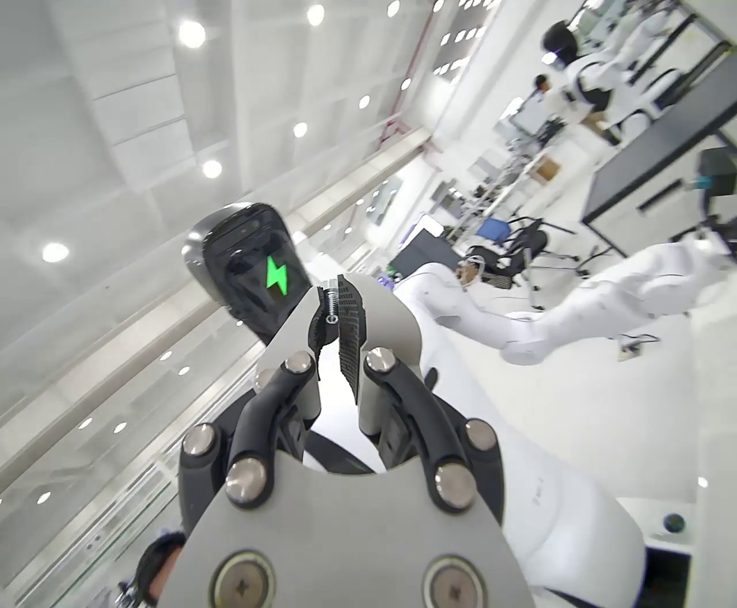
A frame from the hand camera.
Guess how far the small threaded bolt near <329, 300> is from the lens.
12.4 centimeters

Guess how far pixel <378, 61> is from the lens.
386.8 centimeters

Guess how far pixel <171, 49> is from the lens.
219.8 centimeters

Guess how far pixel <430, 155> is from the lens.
554.9 centimeters

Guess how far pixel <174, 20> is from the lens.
206.5 centimeters

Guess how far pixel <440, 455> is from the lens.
6.2 centimeters

